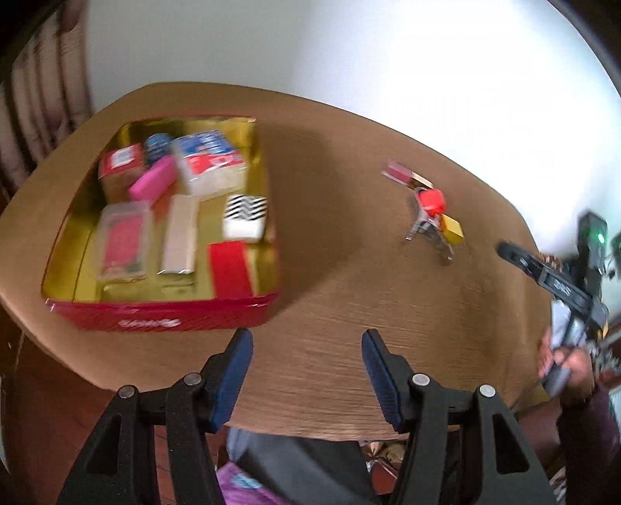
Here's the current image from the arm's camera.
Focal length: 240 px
> between the surface at (320, 223) and the brown cloth-covered table located at (349, 295) which is further from camera
Reply in plain English.
The surface at (320, 223) is farther.
> At what distance from the camera does the surface at (328, 92) appear (centimetres)? Reply in plain English.
Its depth is about 44.5 centimeters.
> Find the depth of the surface at (359, 87). Use centimetres. Reply in plain English.
42.6 centimeters from the camera.
> What's the camera depth reading for the surface at (170, 103) (centimetres)? Reply in plain English.
Maybe 32.6 centimeters.
> Depth estimate for the surface at (182, 370), please. Use centimetres. Reply in plain English.
I'd say 14.2 centimeters.
